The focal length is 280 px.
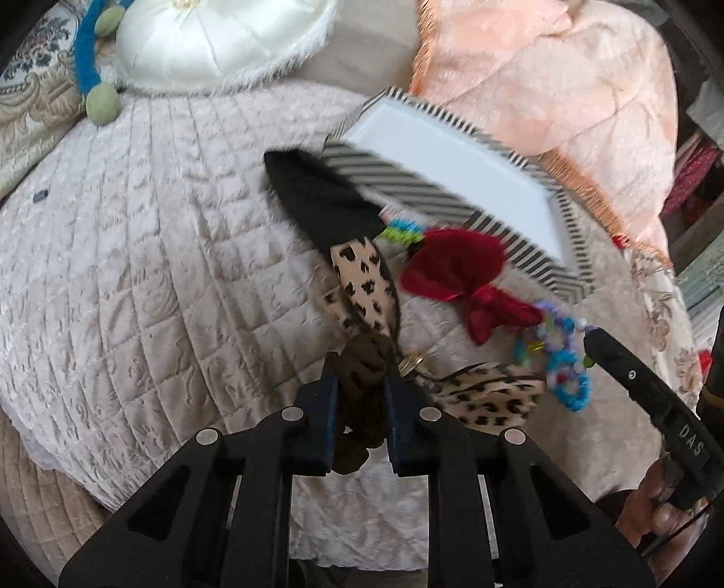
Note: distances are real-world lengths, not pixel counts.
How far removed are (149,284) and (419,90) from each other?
489 millimetres

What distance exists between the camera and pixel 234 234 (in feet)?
0.603

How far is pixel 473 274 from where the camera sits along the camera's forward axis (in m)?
0.148

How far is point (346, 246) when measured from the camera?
14.0cm

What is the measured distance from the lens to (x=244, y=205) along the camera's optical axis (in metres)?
0.199

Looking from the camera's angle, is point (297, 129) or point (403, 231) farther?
point (297, 129)

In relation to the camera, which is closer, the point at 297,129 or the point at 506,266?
the point at 506,266

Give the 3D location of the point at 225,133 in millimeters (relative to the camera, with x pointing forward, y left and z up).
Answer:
(240, 144, 177)

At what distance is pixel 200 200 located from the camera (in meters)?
0.186

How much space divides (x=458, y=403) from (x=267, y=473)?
10.5 cm

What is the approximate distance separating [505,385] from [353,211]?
0.450 feet

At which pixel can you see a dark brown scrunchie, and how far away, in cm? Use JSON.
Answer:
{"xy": [362, 389], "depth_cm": 10.7}

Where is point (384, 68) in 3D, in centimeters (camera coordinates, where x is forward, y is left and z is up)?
(37.8, -4.8, 41.2)

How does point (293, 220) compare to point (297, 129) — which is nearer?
point (293, 220)

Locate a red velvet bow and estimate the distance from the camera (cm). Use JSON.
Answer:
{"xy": [457, 276], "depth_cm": 15.9}

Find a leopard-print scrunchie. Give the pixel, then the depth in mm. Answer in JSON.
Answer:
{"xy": [362, 285], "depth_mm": 141}

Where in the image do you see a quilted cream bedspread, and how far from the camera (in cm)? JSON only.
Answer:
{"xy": [150, 253], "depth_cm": 15.5}

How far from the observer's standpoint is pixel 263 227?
0.194m

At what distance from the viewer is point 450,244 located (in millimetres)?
139

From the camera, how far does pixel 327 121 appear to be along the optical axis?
11.88 inches

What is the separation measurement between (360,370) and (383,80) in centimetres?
51.7
